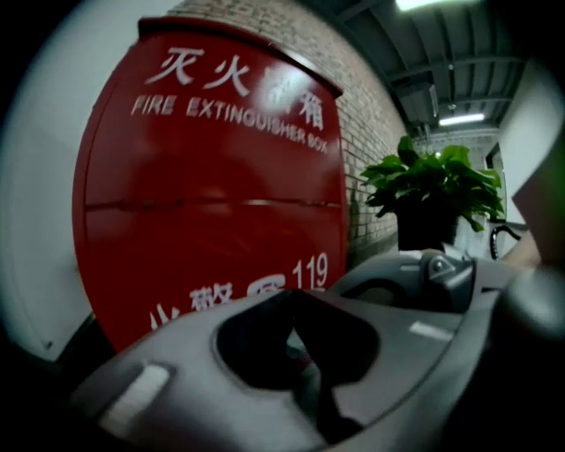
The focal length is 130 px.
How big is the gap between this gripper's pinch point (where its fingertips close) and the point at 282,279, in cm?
4.3

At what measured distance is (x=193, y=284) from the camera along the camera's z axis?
3.73 inches

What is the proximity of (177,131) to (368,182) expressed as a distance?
1.774 ft

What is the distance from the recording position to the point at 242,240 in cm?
12.0

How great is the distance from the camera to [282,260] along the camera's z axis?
0.147 meters

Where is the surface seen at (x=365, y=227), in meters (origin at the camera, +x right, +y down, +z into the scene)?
(0.444, 0.018, 0.701)

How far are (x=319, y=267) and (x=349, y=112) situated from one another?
0.845 meters

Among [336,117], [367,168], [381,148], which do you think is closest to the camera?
[336,117]

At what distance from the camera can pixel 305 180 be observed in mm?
161

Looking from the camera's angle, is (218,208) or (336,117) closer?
(218,208)

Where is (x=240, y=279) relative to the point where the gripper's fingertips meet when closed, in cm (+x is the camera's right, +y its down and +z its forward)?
(-5.4, 0.1, 1.0)

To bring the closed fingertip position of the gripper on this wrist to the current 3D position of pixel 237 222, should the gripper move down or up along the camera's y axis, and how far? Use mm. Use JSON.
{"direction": "up", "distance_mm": 55}

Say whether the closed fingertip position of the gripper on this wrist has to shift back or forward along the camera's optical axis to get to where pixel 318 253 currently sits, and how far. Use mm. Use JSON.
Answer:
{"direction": "forward", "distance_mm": 72}

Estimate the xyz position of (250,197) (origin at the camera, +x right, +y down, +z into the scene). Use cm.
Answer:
(-3.6, -2.5, 12.1)

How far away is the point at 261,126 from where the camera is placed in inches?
4.73

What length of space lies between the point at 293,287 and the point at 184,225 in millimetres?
137

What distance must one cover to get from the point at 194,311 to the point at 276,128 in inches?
8.02

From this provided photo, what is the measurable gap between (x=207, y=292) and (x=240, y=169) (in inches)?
4.61

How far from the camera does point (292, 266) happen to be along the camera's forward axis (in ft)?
0.512

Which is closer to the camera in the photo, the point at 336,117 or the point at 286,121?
the point at 286,121

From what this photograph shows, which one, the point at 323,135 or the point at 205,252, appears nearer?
the point at 205,252

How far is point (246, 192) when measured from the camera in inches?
4.68

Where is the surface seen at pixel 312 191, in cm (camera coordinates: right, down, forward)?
(3.1, -4.3, 16.7)

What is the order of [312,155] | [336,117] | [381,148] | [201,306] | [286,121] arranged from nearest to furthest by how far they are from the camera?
[201,306] → [286,121] → [312,155] → [336,117] → [381,148]

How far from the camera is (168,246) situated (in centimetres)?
8.3

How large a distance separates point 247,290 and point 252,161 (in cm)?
12.9

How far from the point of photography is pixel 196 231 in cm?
9.6
